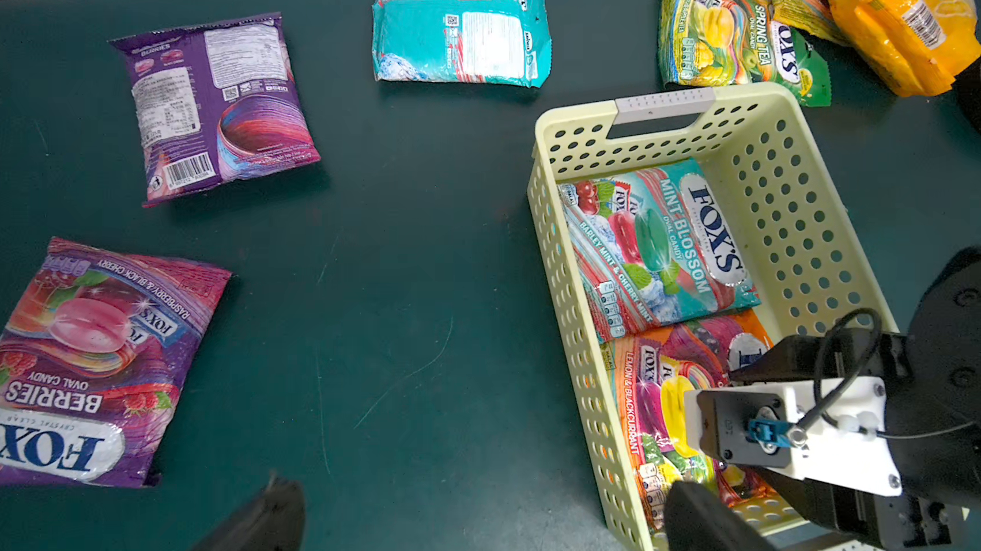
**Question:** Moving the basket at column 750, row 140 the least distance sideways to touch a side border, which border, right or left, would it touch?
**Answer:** Right.

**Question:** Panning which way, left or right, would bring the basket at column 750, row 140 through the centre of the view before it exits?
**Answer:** Right.

